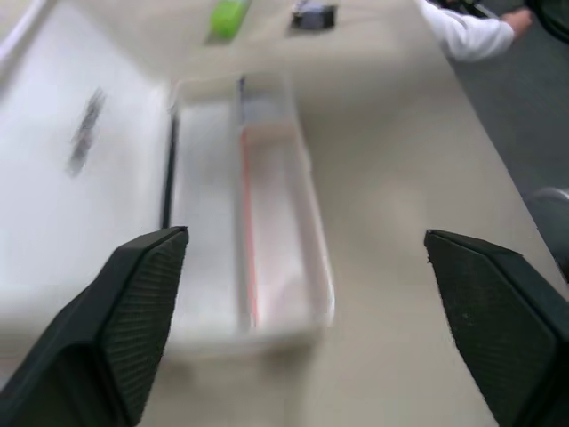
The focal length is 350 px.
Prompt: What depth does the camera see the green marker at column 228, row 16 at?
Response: approximately 12.6 inches

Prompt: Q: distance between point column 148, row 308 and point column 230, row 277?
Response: approximately 4.3 inches

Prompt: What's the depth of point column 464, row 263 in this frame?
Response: approximately 3.2 inches

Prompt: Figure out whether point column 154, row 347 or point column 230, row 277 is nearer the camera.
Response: point column 154, row 347

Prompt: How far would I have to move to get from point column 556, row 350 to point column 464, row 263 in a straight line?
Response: approximately 1.1 inches

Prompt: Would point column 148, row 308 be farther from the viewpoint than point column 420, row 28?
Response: no

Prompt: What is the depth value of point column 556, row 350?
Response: approximately 2.2 inches

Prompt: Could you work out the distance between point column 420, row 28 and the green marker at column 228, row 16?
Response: approximately 6.8 inches

